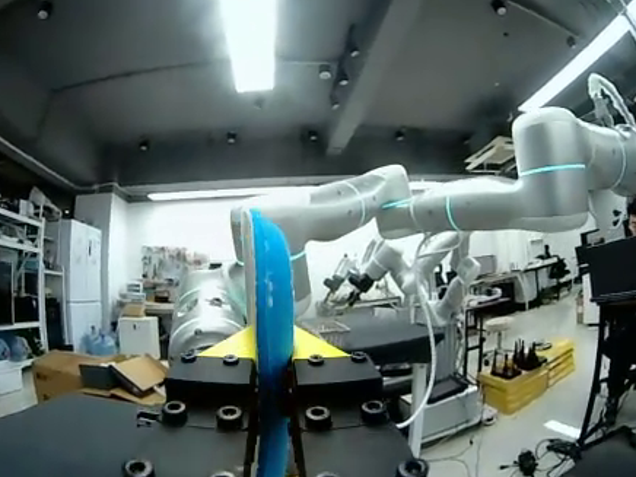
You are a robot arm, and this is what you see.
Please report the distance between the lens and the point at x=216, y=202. 486 centimetres
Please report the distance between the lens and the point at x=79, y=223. 330 centimetres
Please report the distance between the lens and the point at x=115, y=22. 188 centimetres
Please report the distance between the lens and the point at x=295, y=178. 485 centimetres
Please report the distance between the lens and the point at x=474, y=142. 497 centimetres
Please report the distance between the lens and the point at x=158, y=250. 465 centimetres
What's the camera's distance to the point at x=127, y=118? 350 centimetres
